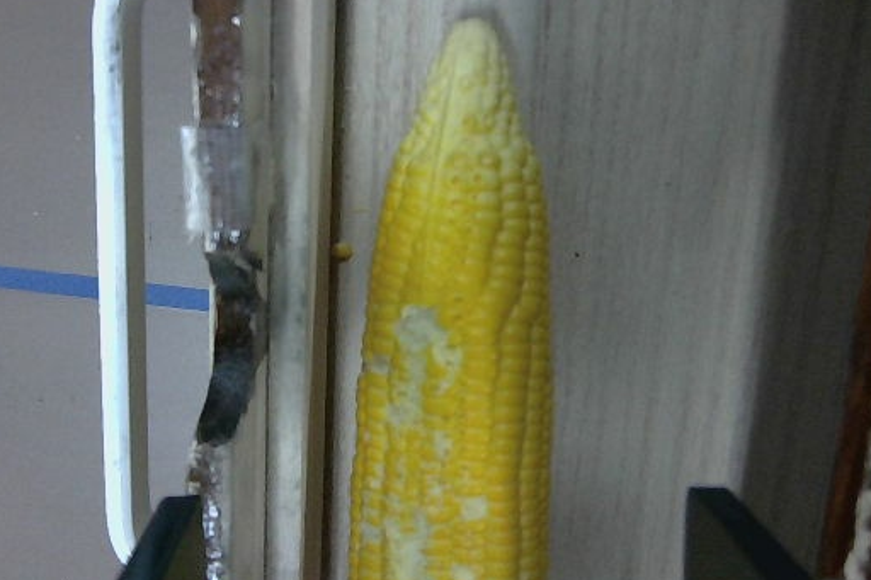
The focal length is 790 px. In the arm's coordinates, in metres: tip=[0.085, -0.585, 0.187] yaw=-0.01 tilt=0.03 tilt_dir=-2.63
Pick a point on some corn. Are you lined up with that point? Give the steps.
Corn: at (449, 485)
Going straight down, the gripper lands at: (434, 461)
Gap right in the image ≈ 0.003 m
Gap up in the image ≈ -0.006 m
Image right, in the arm's axes = (cos(yaw), sin(yaw)) = (cos(-0.01), sin(-0.01)) = (1.000, -0.010)
Image up, in the arm's axes = (-sin(yaw), cos(yaw)) = (0.010, 1.000)
Move = gap right × image right + gap up × image up = 0.003 × (1.000, -0.010) + (-0.006) × (0.010, 1.000) = (0.003, -0.006) m
Target = tip + move = (0.085, -0.585) + (0.003, -0.006) = (0.088, -0.591) m
Length of the move = √(0.003² + (-0.006)²) = 0.007 m
Lined up (within 0.02 m)? 0.007 < 0.02, so yes
